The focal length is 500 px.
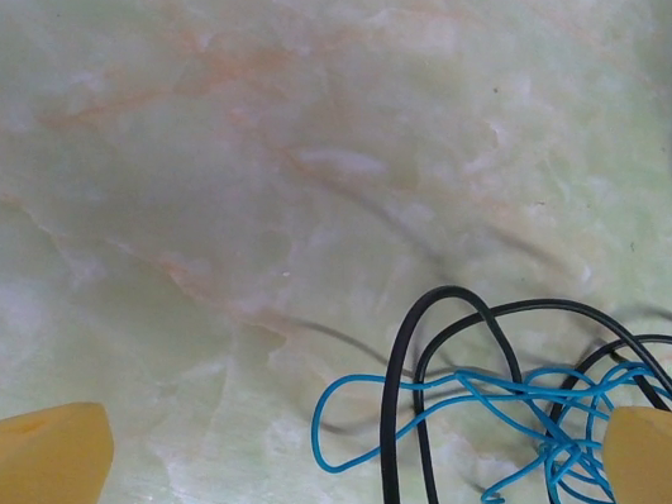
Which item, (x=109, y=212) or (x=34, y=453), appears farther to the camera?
(x=109, y=212)

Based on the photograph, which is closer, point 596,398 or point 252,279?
point 252,279

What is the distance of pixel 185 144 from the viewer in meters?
0.150

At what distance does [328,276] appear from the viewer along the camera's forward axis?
163mm

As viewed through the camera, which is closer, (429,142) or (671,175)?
(429,142)

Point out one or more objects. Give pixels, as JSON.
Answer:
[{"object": "blue cable", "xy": [503, 403]}]

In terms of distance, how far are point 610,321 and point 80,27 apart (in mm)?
211

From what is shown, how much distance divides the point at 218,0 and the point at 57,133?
0.063 meters

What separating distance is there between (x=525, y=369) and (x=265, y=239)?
110 mm

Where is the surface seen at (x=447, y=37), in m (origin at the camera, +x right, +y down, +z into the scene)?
(0.041, -0.079, 0.181)

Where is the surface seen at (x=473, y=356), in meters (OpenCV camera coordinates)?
(0.050, 0.038, 0.179)

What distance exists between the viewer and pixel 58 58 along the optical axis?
14.0 centimetres

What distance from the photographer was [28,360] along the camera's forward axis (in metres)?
0.136

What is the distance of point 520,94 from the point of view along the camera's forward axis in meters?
0.190

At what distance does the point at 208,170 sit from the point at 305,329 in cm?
5.8

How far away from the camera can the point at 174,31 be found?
0.493 feet

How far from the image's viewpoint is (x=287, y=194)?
160 millimetres

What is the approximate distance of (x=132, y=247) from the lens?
145mm
